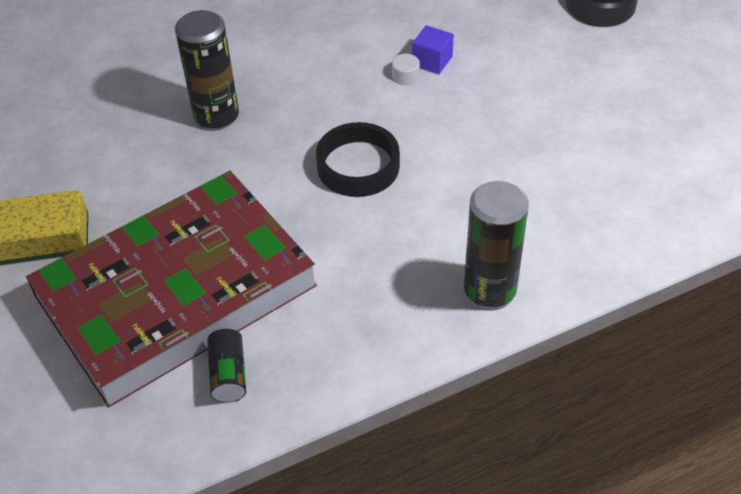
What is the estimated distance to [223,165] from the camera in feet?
3.818

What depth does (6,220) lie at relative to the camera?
1070 millimetres

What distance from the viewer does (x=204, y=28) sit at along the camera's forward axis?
1.105m

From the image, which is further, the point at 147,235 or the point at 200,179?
the point at 200,179

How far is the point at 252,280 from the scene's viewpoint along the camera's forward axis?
1015mm

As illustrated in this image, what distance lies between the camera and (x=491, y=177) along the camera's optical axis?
1.143 m

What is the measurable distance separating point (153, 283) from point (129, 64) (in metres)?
0.377

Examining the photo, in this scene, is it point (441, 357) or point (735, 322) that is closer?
point (441, 357)

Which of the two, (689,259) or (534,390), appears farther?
(534,390)

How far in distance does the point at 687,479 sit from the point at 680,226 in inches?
29.53

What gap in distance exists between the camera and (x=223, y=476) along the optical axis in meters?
0.922

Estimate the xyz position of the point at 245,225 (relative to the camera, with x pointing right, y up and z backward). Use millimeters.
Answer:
(-126, 21, -1060)

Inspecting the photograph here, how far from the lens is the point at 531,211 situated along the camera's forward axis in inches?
43.70

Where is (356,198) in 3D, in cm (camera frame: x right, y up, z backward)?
(-1.5, 5.2, -112.7)

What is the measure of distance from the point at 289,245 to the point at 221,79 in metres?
0.224

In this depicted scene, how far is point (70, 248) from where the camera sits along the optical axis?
3.532 feet

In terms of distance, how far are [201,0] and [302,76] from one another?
204 millimetres

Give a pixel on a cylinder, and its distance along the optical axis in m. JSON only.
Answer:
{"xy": [405, 69], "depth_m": 1.226}
